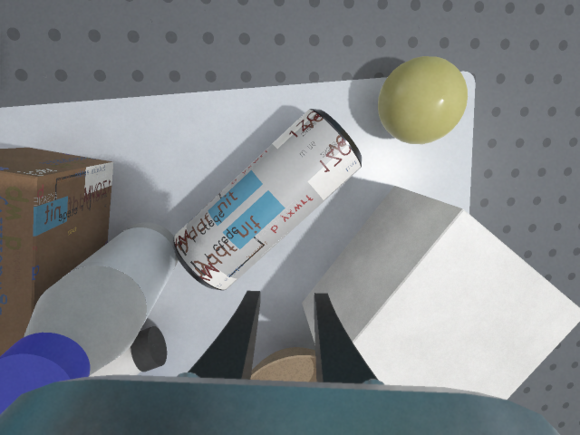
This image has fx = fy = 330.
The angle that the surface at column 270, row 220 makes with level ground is 13 degrees.
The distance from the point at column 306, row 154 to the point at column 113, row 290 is 12.7 centimeters.
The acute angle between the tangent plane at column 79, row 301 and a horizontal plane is 70 degrees.
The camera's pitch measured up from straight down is 15 degrees.
